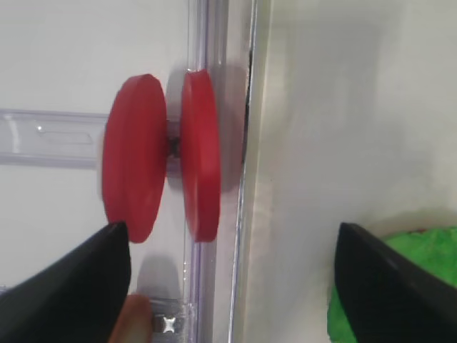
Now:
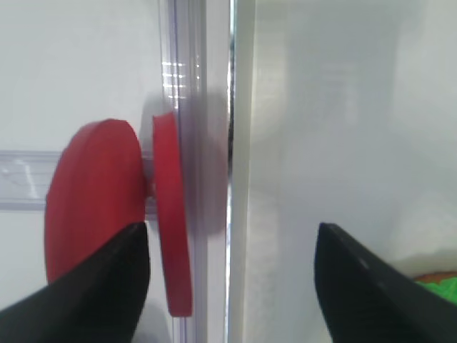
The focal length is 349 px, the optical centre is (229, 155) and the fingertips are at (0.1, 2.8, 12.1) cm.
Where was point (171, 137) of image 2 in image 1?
[207, 92]
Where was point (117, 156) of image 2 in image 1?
[151, 113]
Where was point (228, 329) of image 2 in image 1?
[235, 280]
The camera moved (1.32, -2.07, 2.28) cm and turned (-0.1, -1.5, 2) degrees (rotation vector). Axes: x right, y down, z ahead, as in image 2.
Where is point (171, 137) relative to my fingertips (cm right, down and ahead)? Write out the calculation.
Match in image 1: (207, 92)
Lens distortion: small
Corrected for the turn = (207, 92) rotated by (0.1, 1.5, -2) degrees = (214, 92)
Parallax in y = 92 - 137 = -45 px
Pixels from centre = 92 - 155 = -63 px
Depth = (focal length × move down - pixels from centre × move ahead) / parallax = (349 × (-2.07) - (-63) × 2.28) / (-45) = (-722.43 - (-143.64)) / (-45) = -578.79 / (-45) = 12.9 cm
Right of the camera = (x - centre x) × depth / focal length = (171 - 229) × 12.9 / 349 = -2.1 cm
Down from the camera = (y - centre y) × depth / focal length = (137 - 155) × 12.9 / 349 = -0.7 cm
Offset = (right, down, depth) - fingertips = (-2.1, -0.7, 12.9) - (0.1, 2.8, 12.1) = (-2.2, -3.5, 0.8) cm
Would closing now pinch that exact spot? no
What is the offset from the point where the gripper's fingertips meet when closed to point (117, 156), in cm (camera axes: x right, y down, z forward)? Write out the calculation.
Match in image 1: (151, 113)
Lens distortion: small
Corrected for the turn = (151, 113) rotated by (0.1, 1.5, -2) degrees = (159, 115)
Parallax in x = 159 - 117 = 42 px
Pixels from centre = 159 - 229 = -70 px
Depth = (focal length × move right - pixels from centre × move ahead) / parallax = (349 × 1.32 - (-70) × 2.28) / 42 = (460.68 - (-159.6)) / 42 = 620.28 / 42 = 14.8 cm
Right of the camera = (x - centre x) × depth / focal length = (117 - 229) × 14.8 / 349 = -4.7 cm
Down from the camera = (y - centre y) × depth / focal length = (156 - 155) × 14.8 / 349 = 0.0 cm
Offset = (right, down, depth) - fingertips = (-4.7, 0.0, 14.8) - (0.1, 2.8, 12.1) = (-4.8, -2.8, 2.7) cm
Would closing now pinch that exact spot? no
